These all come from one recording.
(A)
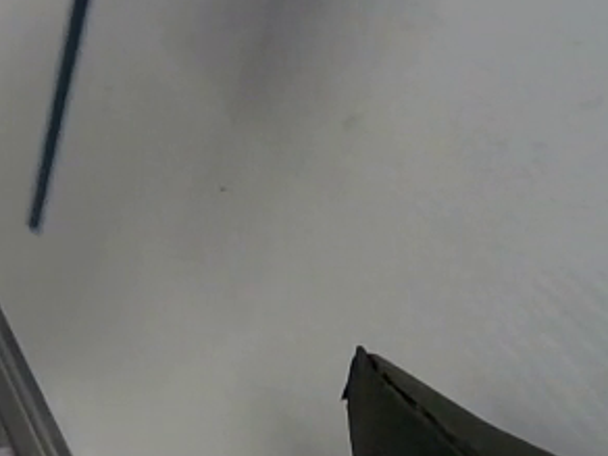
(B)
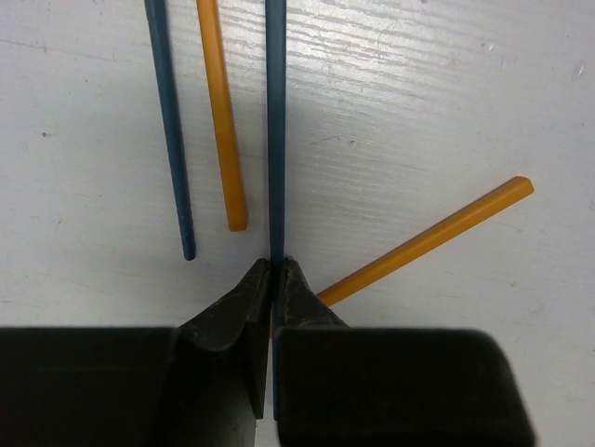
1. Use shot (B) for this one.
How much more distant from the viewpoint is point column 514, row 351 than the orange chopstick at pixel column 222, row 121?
Point column 514, row 351 is 4.0 centimeters farther back.
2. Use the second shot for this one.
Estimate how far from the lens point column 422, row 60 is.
Roughly 12.4 centimeters from the viewpoint.
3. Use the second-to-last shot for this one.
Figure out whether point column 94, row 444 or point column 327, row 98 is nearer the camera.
It looks like point column 327, row 98 is nearer.
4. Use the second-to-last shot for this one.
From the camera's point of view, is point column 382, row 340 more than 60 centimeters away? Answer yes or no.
no
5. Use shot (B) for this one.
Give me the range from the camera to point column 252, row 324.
Roughly 8.1 centimeters from the viewpoint.
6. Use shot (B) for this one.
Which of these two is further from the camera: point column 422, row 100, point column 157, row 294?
The more distant is point column 157, row 294.
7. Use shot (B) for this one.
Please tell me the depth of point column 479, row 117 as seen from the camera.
Roughly 13.1 centimeters from the viewpoint.
